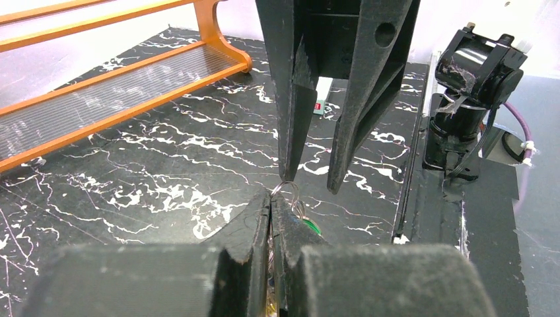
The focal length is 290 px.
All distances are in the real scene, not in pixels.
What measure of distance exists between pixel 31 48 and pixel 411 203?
30.19 inches

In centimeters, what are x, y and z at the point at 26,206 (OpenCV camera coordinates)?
(-33.0, 6.0, 37.3)

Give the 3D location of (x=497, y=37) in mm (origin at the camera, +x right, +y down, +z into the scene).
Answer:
(262, -145, 332)

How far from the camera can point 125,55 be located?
0.70 metres

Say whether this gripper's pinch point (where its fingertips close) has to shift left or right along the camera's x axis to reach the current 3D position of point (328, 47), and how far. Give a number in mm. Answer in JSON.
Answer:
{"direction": "right", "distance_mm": 33}

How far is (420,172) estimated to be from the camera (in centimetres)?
39.3

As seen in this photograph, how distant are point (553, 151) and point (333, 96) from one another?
33.7cm

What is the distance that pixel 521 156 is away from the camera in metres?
0.41

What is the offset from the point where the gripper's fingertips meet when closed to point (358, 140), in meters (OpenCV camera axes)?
(0.048, -0.029, 0.008)

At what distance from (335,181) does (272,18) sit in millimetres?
84

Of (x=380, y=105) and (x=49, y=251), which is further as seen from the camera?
(x=49, y=251)

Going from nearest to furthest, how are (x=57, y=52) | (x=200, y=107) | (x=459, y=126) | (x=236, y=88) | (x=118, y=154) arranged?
(x=459, y=126) → (x=118, y=154) → (x=200, y=107) → (x=236, y=88) → (x=57, y=52)

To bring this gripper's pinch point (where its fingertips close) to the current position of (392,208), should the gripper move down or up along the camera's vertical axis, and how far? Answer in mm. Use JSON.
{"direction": "down", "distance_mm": 40}

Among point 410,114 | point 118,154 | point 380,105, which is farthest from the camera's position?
point 410,114

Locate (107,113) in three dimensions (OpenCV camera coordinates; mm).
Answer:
(-300, -86, 510)

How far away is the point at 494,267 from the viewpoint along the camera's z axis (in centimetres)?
29.2

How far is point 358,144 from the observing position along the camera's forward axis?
158 mm

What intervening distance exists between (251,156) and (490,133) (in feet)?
1.24

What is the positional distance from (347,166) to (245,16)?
0.73 meters

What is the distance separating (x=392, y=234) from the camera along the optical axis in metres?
0.33

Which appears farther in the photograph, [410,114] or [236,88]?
[236,88]

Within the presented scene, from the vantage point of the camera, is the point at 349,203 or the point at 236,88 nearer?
the point at 349,203

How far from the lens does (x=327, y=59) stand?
173mm

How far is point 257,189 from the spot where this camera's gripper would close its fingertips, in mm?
232

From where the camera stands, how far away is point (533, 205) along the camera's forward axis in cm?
34.5

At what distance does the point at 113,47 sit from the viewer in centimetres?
71.8

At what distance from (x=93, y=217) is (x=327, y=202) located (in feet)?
0.97
